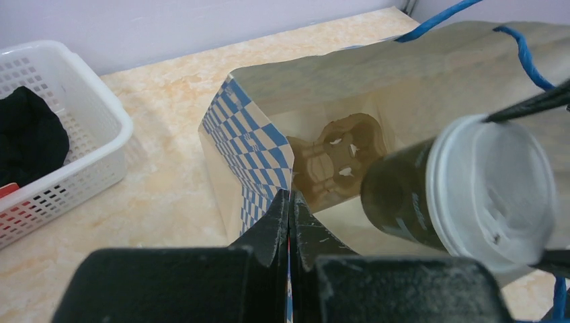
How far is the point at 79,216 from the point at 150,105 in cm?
22.1

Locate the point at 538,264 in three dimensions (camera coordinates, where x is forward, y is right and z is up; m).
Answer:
(0.146, 0.126, -0.052)

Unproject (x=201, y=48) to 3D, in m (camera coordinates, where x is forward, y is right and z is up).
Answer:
(0.633, -0.192, 0.248)

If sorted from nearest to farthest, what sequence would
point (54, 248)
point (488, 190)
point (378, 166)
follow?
point (488, 190)
point (378, 166)
point (54, 248)

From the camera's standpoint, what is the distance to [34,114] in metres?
0.41

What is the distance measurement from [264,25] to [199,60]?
182 mm

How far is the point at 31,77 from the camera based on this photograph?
0.44m

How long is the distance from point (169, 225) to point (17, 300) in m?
0.17

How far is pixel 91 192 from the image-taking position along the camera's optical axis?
1.264 feet

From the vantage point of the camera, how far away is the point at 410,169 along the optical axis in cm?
17.1

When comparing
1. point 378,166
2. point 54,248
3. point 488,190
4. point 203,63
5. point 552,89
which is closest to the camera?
point 552,89

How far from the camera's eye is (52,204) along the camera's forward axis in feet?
1.13

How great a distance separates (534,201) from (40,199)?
1.461 feet

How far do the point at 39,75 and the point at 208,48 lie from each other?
31.1cm

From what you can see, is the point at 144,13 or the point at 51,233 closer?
the point at 51,233

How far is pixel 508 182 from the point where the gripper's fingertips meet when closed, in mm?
116

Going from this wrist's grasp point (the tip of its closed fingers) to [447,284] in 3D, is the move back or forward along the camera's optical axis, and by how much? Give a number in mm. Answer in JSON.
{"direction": "back", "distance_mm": 119}

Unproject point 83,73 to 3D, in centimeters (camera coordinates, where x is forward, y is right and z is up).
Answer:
(39.7, -28.5, 12.2)

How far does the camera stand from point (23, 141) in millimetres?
401

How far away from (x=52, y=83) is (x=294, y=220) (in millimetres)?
538

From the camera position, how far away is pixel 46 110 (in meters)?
0.42

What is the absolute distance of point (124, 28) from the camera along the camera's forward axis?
0.53 metres

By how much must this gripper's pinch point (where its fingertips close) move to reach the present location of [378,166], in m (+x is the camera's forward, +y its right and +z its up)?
(0.063, 0.064, 0.016)

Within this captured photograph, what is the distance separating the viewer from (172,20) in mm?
559

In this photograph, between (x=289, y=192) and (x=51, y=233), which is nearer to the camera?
(x=289, y=192)

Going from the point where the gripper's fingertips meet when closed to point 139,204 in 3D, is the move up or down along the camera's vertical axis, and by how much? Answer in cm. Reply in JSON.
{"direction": "down", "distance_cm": 4.0}

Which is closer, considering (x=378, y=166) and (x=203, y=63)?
(x=378, y=166)
